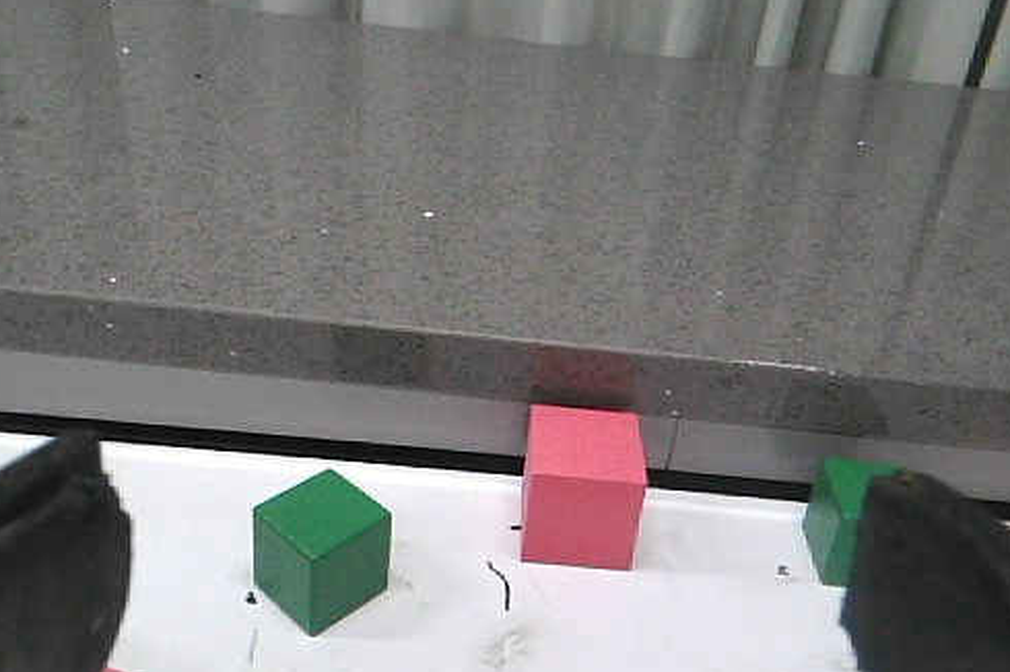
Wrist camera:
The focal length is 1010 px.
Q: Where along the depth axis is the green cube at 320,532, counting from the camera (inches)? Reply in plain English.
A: The camera is separated from the green cube at 320,532 by 18.5 in.
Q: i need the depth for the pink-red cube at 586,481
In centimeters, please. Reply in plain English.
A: The pink-red cube at 586,481 sits 50.5 cm from the camera.
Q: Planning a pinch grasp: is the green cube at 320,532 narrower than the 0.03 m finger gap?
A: No
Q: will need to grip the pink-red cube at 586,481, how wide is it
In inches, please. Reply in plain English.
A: To grasp the pink-red cube at 586,481, the gripper must open about 2.4 in.
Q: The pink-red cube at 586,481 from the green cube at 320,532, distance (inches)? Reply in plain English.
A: A string stretched from the pink-red cube at 586,481 to the green cube at 320,532 would measure 5.2 in.
